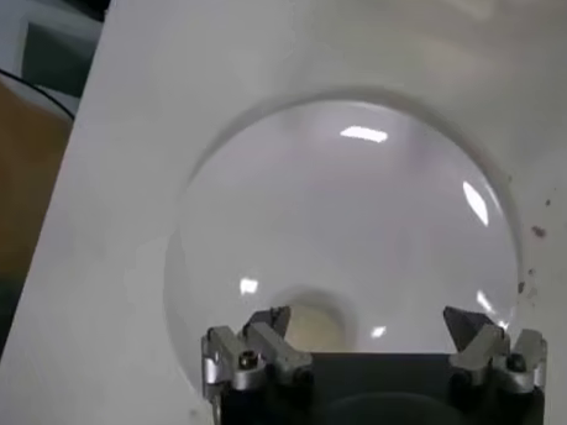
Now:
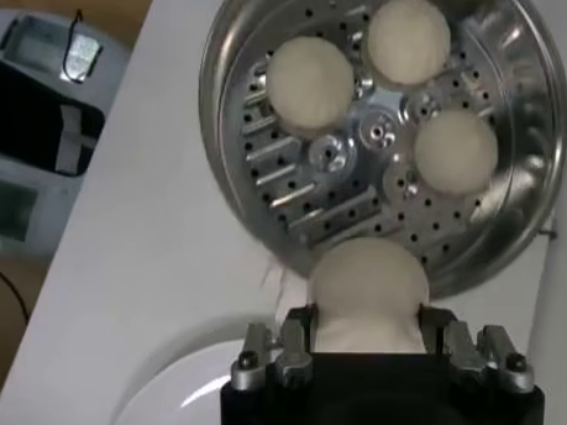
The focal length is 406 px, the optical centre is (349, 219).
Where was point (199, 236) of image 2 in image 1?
out of view
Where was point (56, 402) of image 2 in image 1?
[118, 178]
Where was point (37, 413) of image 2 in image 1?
[100, 188]
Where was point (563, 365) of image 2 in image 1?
out of view
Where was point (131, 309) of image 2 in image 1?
[199, 75]
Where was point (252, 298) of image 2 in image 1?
[345, 70]
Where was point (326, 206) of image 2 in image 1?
out of view
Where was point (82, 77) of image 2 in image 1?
out of view
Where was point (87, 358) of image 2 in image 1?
[150, 131]
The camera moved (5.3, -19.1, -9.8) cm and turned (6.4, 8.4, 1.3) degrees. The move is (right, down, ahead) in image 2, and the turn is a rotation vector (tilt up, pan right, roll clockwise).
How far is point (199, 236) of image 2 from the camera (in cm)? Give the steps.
Match in image 1: out of view, so can't triangulate
Depth by eye ≈ 48.2 cm
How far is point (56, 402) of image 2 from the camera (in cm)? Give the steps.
Match in image 1: (118, 178)
Lens distortion: small
With the camera's turn undone = (118, 178) rotated by (-6.4, -8.4, -1.3) degrees = (32, 228)
Disparity in y = 228 − 402 = -174 px
Pixels from centre = 228 − 219 = 9 px
Depth = (focal length × move down − pixels from centre × move ahead) / disparity = (406 × (-19.1) − 9 × (-9.8)) / (-174) = (-7754.6 − (-88.2)) / (-174) = -7666.4 / (-174) = 44.1 cm
